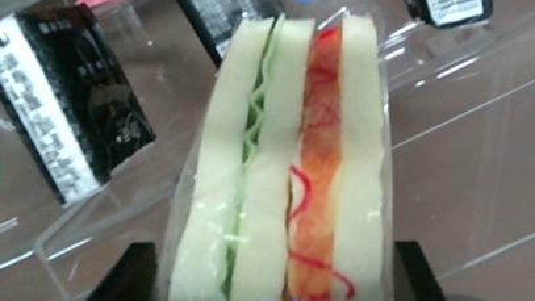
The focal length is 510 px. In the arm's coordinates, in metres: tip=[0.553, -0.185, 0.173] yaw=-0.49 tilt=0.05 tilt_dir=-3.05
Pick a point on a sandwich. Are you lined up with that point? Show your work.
Sandwich: pixel (284, 187)
Going straight down, the gripper lands at: (278, 254)
Gap right in the image ≈ 0.004 m
Gap up in the image ≈ 0.028 m
Image right, in the arm's axes = (cos(yaw), sin(yaw)) = (cos(-0.49), sin(-0.49)) = (0.882, -0.471)
Image up, in the arm's axes = (-sin(yaw), cos(yaw)) = (0.471, 0.882)
Move = gap right * image right + gap up * image up = 0.004 * (0.882, -0.471) + 0.028 * (0.471, 0.882) = (0.017, 0.023) m
Target = tip + move = (0.553, -0.185) + (0.017, 0.023) = (0.570, -0.162) m
Length of the move = sqrt(0.017^2 + 0.023^2) = 0.029 m
Lined up (within 0.02 m)? 0.029 >= 0.02, so no
